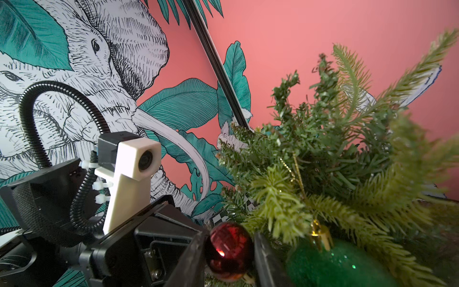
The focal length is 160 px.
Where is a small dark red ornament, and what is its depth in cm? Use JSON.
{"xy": [228, 251], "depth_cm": 8.0}
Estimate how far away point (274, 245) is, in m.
0.11
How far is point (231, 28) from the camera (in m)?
0.60
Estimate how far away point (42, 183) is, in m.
0.14
